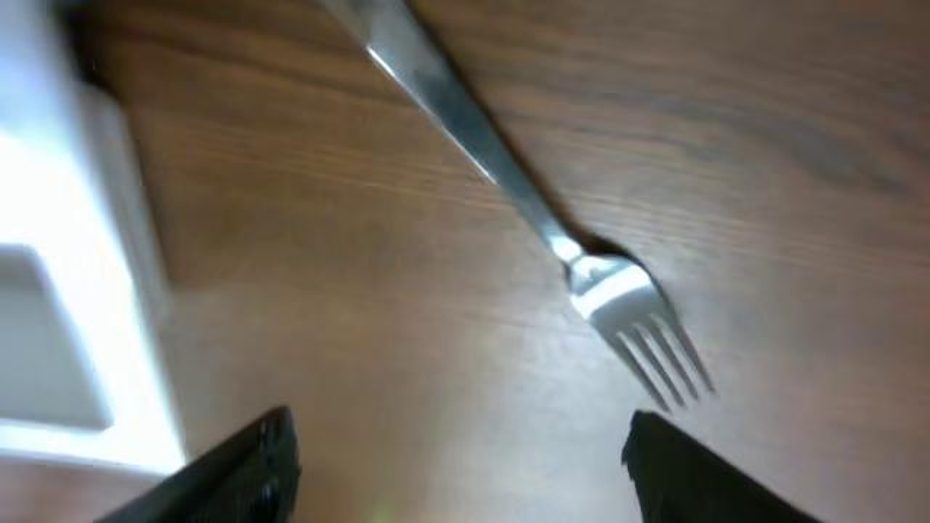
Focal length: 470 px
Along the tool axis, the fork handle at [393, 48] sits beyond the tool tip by 6.2 centimetres.
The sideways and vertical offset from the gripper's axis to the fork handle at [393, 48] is 1.8 centimetres left and 7.0 centimetres up.
